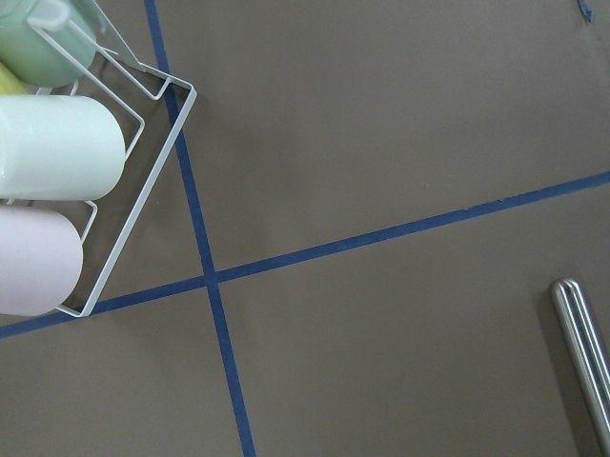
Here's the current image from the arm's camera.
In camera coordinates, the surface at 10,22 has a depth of 26 centimetres.
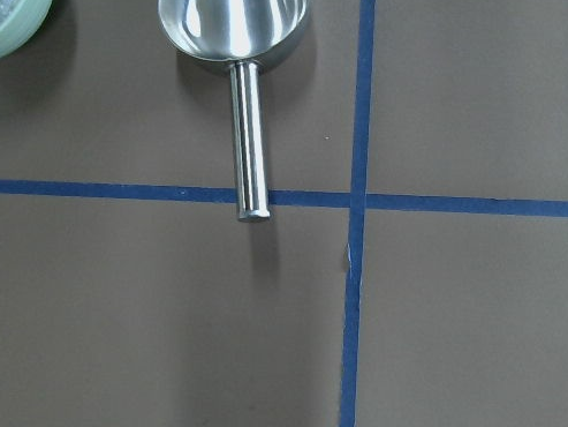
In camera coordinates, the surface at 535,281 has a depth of 33 centimetres.
